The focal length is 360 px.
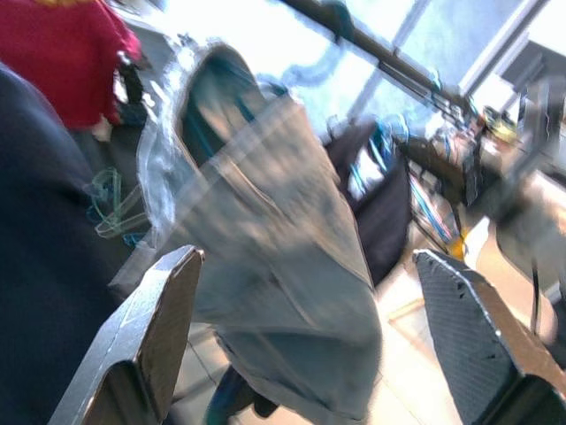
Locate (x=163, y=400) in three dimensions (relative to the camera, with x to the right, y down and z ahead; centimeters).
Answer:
(-2.6, 4.0, 7.5)

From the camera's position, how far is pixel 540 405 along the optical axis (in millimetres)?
63

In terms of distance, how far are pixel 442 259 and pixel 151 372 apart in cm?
7.6

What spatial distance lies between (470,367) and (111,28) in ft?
3.761

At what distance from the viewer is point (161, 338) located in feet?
0.246

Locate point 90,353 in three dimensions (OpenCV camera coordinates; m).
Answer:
(-0.037, 0.027, 0.067)

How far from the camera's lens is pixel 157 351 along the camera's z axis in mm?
73

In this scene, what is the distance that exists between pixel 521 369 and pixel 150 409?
0.228ft

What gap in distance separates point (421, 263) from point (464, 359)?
0.034m

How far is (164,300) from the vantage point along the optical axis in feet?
0.257

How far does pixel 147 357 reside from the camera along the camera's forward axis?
2.71 inches

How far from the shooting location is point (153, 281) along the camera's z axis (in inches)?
3.26

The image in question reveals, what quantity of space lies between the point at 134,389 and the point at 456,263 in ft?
0.261

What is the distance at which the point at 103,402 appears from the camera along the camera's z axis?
6.1 cm

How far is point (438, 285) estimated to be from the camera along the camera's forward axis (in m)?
0.096

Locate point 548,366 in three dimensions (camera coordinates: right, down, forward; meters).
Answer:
(0.046, 0.028, 0.063)

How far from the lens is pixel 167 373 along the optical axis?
0.078 meters

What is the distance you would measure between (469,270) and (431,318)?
0.019 metres
